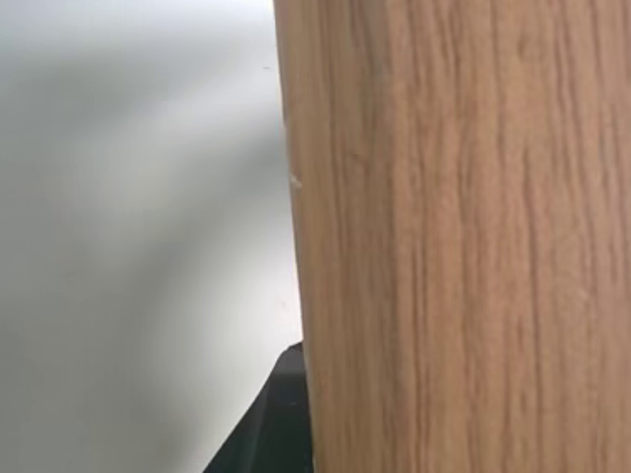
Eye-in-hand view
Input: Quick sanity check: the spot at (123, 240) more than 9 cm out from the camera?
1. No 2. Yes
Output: 2
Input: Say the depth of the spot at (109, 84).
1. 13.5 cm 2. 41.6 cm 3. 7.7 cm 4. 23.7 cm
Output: 4
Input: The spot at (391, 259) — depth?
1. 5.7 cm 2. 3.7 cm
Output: 1
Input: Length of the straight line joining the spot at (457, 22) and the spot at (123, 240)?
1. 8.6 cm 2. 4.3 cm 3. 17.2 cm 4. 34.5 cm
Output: 3
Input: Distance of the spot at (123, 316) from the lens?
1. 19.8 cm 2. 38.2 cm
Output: 1
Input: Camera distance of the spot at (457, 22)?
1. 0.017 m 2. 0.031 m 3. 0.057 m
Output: 3
